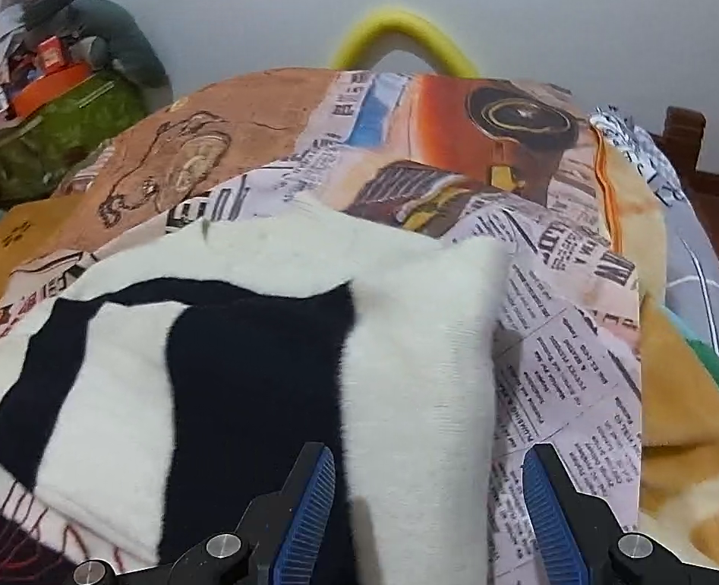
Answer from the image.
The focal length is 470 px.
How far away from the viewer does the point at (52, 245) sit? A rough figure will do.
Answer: Depth: 59 cm.
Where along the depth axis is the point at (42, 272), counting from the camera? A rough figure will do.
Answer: Around 54 cm.
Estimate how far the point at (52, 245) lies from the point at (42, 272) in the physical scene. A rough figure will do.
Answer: My estimate is 6 cm.
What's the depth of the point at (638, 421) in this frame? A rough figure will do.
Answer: The camera is 16 cm from the point at (638, 421).
